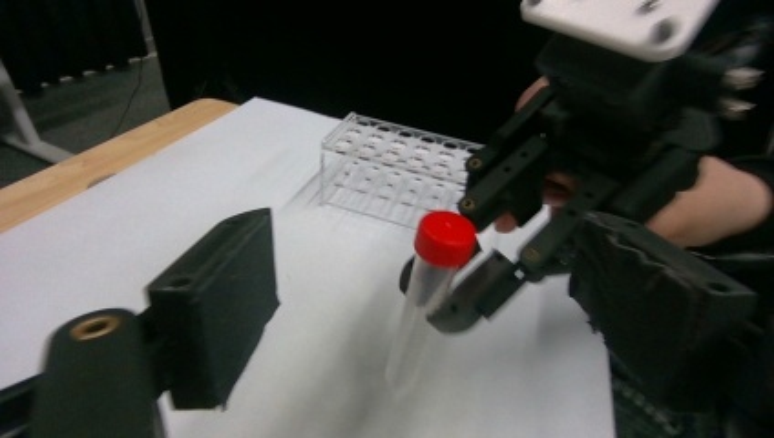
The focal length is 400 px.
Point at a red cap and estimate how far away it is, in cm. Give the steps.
Pixel: (444, 241)
Opposite edges: (415, 239), (475, 239)
Size in the image = 475 - 415 = 60 px
True size ≈ 2.2 cm
Distance from the camera = focal length × true size / size in the image = 400 × 2.2 / 60 = 14.7 cm
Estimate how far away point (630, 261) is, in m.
0.076
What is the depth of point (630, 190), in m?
0.154
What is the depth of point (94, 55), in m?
2.020
